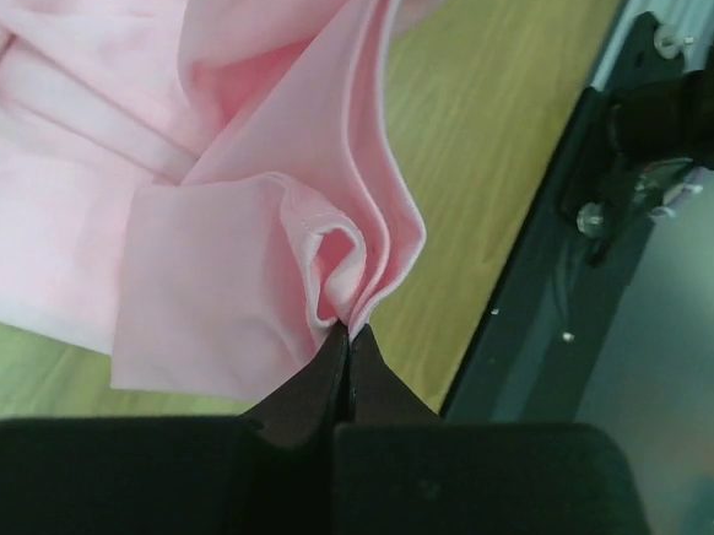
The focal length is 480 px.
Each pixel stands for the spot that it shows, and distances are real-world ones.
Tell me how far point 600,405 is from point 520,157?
0.230 metres

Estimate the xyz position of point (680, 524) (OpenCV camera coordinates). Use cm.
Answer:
(33.4, 26.5, 47.7)

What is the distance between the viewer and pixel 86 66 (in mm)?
233

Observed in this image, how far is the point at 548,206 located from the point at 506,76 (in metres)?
0.104

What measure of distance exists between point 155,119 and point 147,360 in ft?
0.398

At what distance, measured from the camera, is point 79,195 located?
0.233 metres

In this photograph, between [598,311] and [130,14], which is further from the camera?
[598,311]

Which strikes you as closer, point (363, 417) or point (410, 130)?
point (363, 417)

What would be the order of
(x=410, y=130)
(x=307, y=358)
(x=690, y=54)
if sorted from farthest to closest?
(x=690, y=54), (x=410, y=130), (x=307, y=358)

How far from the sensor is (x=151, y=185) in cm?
23.8

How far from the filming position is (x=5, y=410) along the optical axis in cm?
23.4

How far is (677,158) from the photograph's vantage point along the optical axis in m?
0.354

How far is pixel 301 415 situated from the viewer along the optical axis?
78mm

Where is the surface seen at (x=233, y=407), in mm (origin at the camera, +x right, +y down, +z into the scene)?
(-71, 81, 279)

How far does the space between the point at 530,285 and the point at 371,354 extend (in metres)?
0.292

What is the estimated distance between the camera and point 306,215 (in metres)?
0.135

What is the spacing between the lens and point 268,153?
165 mm

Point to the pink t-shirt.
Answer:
[222, 291]
